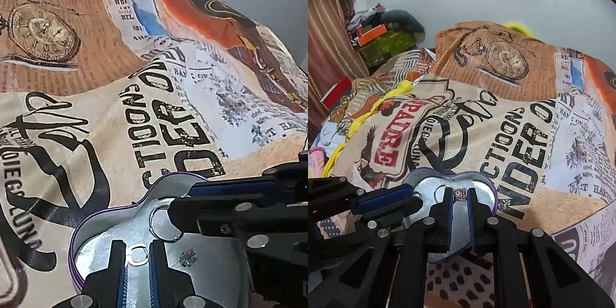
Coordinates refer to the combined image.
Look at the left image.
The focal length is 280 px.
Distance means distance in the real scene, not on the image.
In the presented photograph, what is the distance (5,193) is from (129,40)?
42.5 cm

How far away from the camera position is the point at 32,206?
16.7 cm

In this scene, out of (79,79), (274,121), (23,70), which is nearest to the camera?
(274,121)

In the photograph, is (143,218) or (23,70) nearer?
(143,218)

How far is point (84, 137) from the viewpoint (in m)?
0.205

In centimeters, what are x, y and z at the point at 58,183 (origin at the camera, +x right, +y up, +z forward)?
(-6.5, -1.9, 18.0)

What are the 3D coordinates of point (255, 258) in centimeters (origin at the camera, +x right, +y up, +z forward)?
(3.0, -3.0, 7.4)

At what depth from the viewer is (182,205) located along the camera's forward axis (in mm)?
135

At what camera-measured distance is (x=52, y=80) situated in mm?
369

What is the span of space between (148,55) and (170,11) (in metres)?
0.237

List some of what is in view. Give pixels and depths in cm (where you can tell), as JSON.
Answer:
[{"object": "small silver ring", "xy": [137, 253]}, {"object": "heart-shaped tin", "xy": [94, 223], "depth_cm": 14.7}, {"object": "small dark jewel", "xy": [188, 258], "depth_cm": 14.6}]

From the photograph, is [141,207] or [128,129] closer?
[141,207]

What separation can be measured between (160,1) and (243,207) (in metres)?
0.629

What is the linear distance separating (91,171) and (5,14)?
0.337 metres

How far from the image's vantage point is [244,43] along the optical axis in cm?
53.5

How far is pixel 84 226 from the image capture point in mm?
141

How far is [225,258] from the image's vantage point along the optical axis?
14.5 cm

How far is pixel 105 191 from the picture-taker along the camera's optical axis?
0.629ft
